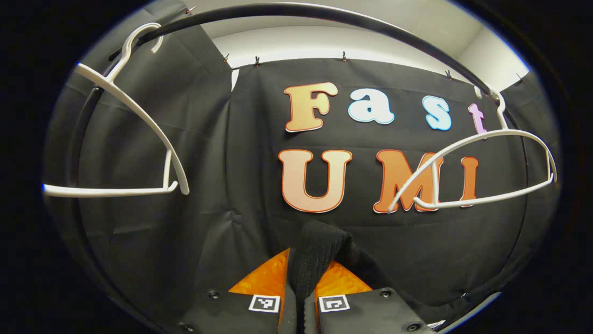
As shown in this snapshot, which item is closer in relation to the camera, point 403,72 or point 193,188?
point 193,188

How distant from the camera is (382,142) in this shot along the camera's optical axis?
71.9 centimetres

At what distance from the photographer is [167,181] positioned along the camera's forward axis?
0.178 meters

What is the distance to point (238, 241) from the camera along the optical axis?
2.472 feet

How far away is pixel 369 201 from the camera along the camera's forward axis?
0.685 m

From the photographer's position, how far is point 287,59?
37.29 inches

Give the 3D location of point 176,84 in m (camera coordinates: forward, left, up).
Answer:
(0.501, 0.494, 0.388)

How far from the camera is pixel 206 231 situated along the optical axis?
0.647 meters

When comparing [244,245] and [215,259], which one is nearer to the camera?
[215,259]

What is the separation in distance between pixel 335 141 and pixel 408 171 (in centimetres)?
37.7

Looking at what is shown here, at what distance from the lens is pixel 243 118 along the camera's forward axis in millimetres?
889

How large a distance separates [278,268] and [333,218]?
2.198 ft

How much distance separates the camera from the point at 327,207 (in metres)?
0.722

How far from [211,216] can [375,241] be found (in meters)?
0.751

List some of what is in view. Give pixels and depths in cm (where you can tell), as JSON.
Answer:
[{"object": "black rail", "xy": [301, 13]}, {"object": "black garment", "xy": [315, 254], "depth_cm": 10.0}]

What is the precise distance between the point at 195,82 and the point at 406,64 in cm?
134.1

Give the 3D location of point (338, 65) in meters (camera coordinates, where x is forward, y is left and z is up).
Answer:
(0.871, -0.250, 0.710)

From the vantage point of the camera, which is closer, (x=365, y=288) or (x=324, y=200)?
(x=365, y=288)
